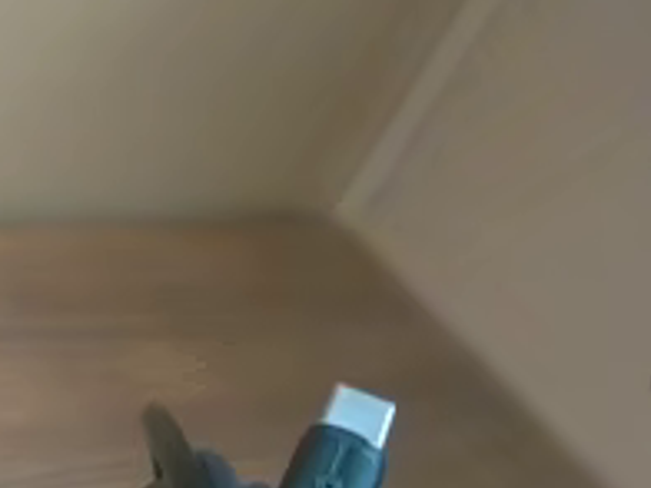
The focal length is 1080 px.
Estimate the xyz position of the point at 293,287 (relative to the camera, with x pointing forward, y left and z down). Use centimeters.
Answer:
(93.5, 3.0, 3.7)

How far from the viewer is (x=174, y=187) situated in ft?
2.98

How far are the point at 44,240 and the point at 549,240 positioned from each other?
1.446 ft

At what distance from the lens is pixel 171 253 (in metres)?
0.88

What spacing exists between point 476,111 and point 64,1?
0.44 metres

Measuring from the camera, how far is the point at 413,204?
1.06 m

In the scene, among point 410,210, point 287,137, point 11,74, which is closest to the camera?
point 11,74

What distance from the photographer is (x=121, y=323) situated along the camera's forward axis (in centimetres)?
76.2

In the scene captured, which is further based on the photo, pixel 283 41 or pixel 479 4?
pixel 479 4

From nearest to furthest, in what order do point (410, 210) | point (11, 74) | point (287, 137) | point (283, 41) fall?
point (11, 74)
point (283, 41)
point (287, 137)
point (410, 210)

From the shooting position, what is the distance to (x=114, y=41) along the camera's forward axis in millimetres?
757

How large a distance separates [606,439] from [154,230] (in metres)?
0.42

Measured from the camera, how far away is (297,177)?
1.02m

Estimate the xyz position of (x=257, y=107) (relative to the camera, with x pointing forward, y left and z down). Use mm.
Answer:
(911, 60, -115)

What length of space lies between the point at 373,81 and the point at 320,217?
156mm

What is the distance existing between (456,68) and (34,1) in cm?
45.5

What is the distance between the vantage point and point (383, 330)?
95.5 cm

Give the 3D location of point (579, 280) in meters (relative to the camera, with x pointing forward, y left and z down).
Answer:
(0.951, -0.217, 0.032)

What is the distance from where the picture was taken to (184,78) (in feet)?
2.71

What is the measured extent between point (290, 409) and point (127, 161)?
23.8 cm

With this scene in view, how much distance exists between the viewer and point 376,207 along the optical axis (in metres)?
1.09

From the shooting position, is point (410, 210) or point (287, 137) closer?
point (287, 137)

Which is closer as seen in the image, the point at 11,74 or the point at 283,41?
the point at 11,74
